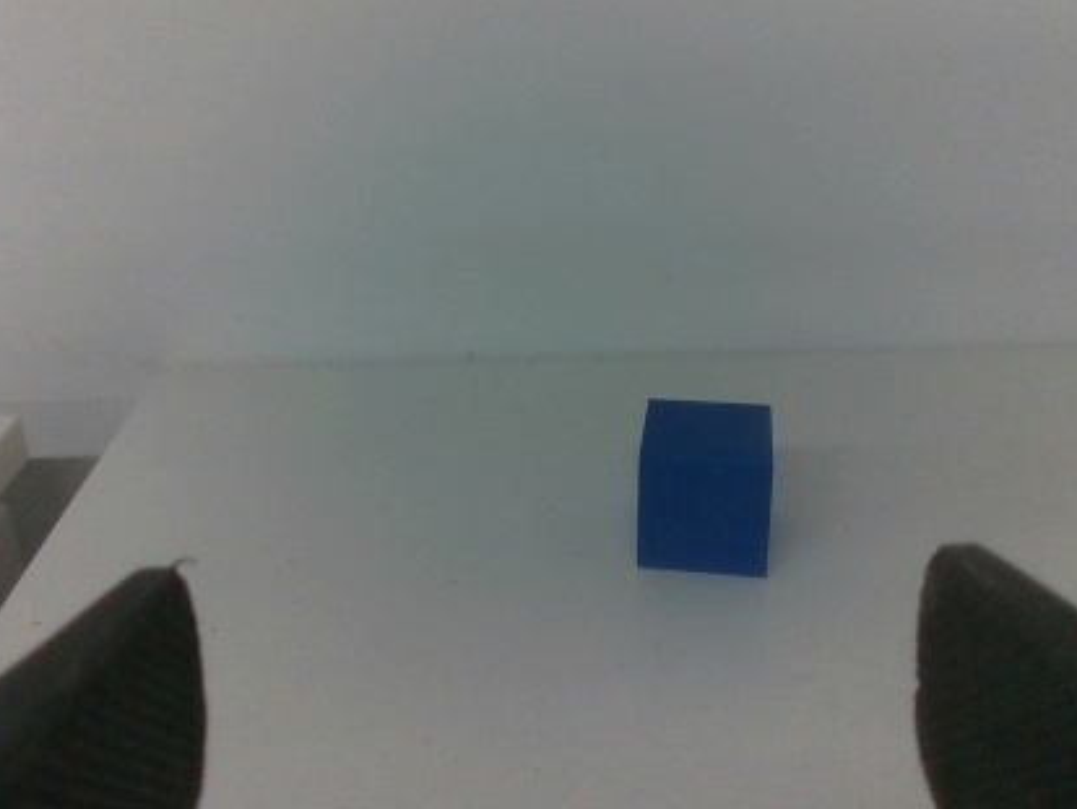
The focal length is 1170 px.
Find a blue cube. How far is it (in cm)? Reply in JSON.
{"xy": [708, 440], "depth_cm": 45.6}
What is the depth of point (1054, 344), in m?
0.634
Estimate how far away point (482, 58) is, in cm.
57.9
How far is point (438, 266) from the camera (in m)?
0.624
